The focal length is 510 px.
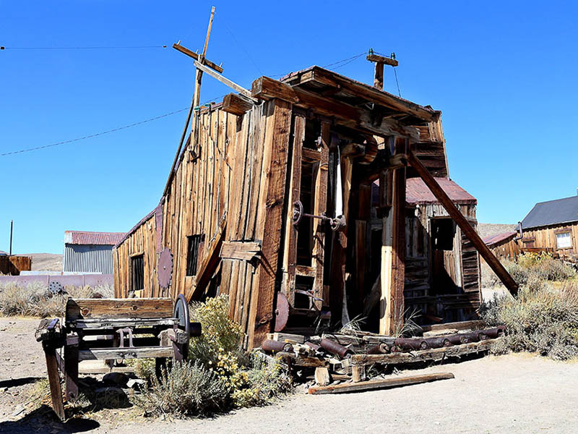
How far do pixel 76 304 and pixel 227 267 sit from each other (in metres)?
2.93

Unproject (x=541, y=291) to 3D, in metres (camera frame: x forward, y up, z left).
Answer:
(10.97, -1.58, -5.38)

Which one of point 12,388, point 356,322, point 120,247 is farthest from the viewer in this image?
point 120,247

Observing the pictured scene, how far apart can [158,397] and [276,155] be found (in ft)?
13.2

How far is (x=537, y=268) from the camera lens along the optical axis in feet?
65.8

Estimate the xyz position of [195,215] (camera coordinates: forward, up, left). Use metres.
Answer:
(11.15, 0.04, 2.03)

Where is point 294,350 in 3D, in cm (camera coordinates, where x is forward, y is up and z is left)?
(704, -182, -7)

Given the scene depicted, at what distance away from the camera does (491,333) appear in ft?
30.9

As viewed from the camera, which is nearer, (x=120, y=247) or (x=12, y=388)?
(x=12, y=388)

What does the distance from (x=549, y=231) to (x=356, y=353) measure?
33.6 metres

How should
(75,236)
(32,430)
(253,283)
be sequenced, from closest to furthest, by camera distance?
1. (32,430)
2. (253,283)
3. (75,236)

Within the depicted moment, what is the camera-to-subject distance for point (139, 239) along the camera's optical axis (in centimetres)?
1416

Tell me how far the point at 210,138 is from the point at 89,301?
5.39m

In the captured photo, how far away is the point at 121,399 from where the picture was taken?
6.04 m

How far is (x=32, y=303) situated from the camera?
51.8ft

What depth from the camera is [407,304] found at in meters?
11.9

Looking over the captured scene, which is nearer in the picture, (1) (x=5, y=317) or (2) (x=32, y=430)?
(2) (x=32, y=430)

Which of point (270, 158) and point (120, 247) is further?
point (120, 247)

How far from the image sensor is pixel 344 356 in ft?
23.7

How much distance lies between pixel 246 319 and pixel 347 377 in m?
1.77

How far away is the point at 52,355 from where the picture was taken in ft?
17.3

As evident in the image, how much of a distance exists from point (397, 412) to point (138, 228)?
33.8 ft

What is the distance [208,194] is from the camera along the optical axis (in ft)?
34.9
